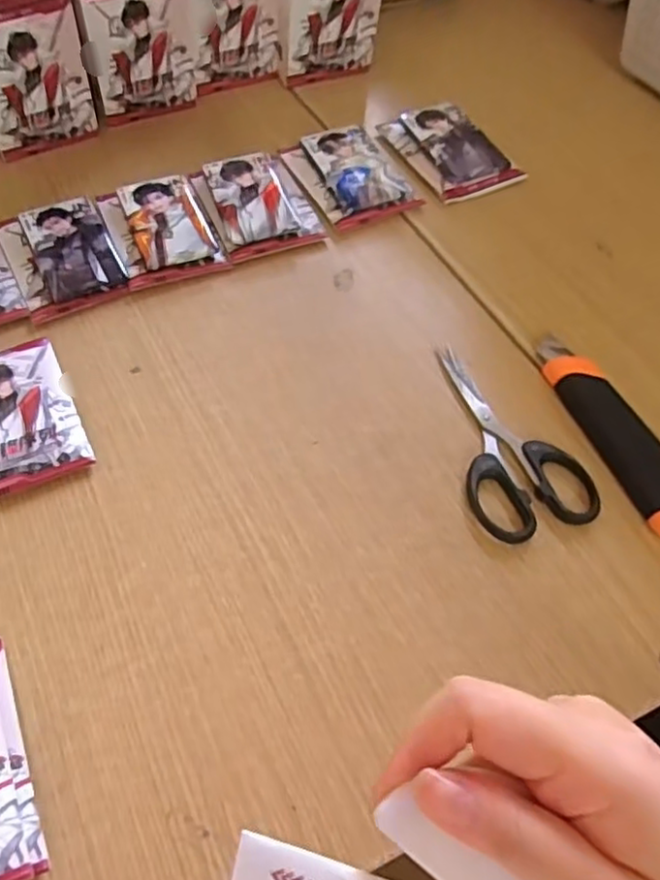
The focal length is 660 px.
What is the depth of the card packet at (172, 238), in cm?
46.7
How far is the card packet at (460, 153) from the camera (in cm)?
51.0
